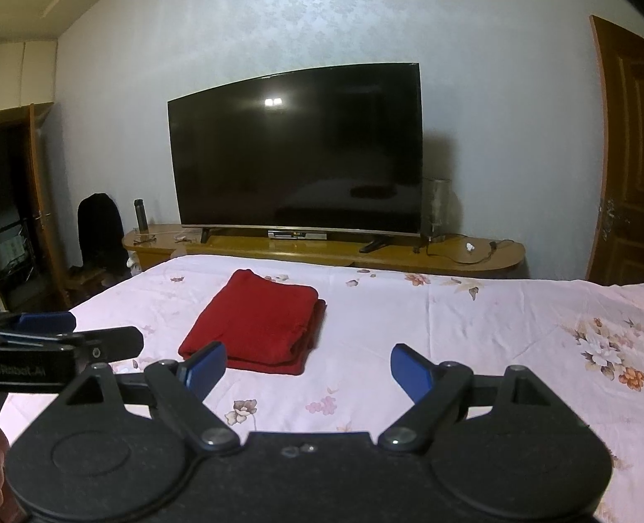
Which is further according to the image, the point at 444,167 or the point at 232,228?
the point at 232,228

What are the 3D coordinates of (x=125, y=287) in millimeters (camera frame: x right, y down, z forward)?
(-545, 68, 732)

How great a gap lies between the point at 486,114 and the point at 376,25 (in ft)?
2.135

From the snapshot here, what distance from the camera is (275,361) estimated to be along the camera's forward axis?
459 mm

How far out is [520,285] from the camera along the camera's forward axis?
0.690 metres

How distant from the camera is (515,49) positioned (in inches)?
37.33

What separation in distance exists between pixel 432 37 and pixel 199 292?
1.405 meters

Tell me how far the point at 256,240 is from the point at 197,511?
1.405 meters

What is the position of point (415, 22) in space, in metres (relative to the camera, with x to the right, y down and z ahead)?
(0.439, -1.104, 1.052)

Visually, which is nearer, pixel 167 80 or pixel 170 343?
pixel 170 343

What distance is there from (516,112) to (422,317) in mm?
1152

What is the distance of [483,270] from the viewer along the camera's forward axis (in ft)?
3.367

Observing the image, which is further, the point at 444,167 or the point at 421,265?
the point at 444,167

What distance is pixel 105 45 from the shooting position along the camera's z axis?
1.440 m

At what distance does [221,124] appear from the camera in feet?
4.050

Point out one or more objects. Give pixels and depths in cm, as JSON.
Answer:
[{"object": "bottle", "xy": [140, 215], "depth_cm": 169.4}, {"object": "dark chair", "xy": [100, 229], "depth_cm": 190.9}]

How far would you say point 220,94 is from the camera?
1.174 meters

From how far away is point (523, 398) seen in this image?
0.073 metres
